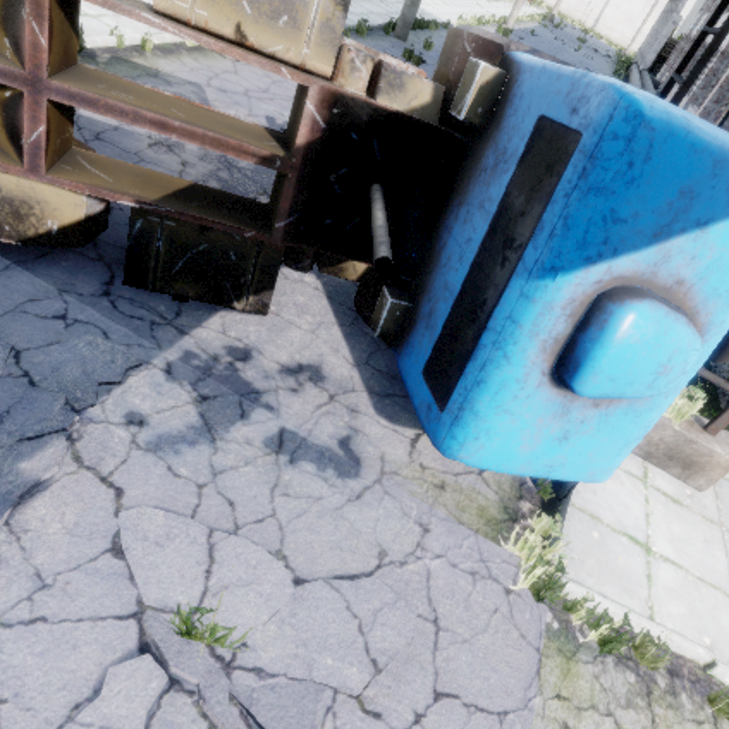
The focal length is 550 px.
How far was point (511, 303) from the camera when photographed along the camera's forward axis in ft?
12.6

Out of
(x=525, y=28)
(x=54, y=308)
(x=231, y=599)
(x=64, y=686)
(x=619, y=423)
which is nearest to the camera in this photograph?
(x=64, y=686)

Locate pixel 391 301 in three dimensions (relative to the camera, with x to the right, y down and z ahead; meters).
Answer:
(0.28, -0.59, 5.43)

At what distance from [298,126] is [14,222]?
8.47ft

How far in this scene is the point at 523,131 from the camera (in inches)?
160

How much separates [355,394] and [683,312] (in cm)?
294

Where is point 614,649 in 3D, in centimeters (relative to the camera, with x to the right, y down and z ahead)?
(198, 225, 410)

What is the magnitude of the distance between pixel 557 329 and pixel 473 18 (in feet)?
106

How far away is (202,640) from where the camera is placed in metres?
3.28

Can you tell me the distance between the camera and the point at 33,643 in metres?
3.03

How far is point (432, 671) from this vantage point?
364 centimetres

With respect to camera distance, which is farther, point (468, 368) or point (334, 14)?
point (334, 14)

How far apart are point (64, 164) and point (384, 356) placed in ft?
11.2

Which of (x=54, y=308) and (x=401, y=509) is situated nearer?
(x=401, y=509)

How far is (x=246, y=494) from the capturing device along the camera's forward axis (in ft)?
13.7

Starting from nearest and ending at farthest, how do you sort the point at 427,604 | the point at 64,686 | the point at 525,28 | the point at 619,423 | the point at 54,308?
the point at 64,686 < the point at 427,604 < the point at 619,423 < the point at 54,308 < the point at 525,28

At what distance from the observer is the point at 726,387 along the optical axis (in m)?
5.88

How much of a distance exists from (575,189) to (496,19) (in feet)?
124

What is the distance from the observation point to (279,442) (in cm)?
467

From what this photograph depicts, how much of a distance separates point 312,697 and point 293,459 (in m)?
1.83

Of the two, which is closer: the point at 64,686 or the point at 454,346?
the point at 64,686

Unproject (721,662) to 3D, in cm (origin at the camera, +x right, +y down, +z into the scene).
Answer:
(303, 254, 436)

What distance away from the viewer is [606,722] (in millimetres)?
3773
